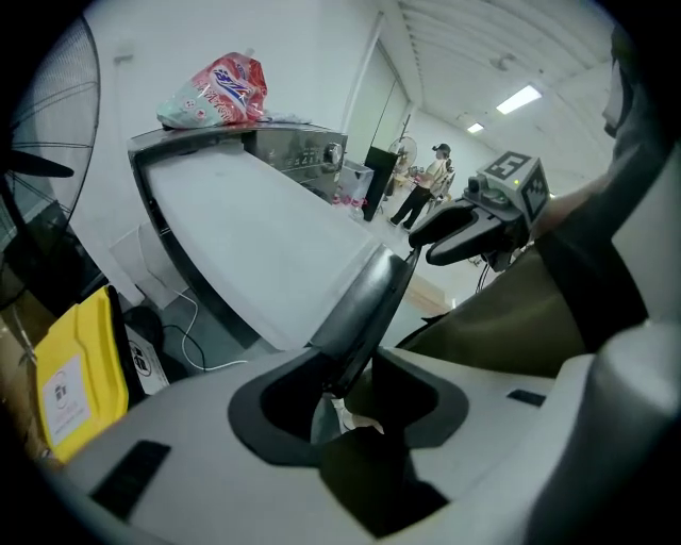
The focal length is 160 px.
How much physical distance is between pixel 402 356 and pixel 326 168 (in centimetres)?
54.4

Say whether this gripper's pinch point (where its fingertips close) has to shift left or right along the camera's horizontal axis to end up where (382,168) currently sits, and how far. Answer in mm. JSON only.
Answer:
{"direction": "right", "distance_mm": 490}

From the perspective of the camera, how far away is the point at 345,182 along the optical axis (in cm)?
153.0

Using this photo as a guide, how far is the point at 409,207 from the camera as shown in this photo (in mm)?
2456

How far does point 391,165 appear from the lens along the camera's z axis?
5.934ft

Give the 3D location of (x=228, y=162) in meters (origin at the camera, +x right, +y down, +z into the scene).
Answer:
(-0.187, -0.174, 0.197)

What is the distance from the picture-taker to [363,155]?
286.5 cm

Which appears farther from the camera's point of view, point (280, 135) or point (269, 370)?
point (280, 135)

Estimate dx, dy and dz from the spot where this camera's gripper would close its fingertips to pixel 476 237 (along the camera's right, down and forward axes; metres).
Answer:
(0.144, -0.091, 0.043)

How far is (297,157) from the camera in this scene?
13.10 inches

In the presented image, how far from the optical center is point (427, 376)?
0.207 feet

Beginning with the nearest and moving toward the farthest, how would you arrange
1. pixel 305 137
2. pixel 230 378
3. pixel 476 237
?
pixel 230 378, pixel 476 237, pixel 305 137

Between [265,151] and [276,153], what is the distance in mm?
28

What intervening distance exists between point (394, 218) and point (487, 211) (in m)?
2.729

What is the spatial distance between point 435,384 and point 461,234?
0.561 ft

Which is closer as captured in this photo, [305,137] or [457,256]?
[457,256]

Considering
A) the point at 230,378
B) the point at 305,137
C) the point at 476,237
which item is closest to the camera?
the point at 230,378

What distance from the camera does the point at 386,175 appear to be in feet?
6.216

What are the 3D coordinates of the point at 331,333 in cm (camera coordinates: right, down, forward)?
(-1.1, 5.3, 12.7)

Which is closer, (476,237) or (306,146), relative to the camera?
(476,237)

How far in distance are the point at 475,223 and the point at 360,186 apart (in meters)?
1.671

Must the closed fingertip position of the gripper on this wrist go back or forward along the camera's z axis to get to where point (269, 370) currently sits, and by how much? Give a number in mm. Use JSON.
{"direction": "back", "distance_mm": 41}

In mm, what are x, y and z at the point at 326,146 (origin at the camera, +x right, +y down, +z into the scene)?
(-54, -365, 403)

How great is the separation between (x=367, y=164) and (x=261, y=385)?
7.835ft

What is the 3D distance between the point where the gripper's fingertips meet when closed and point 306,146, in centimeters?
44.1

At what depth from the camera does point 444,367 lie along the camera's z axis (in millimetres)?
67

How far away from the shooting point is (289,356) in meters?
0.087
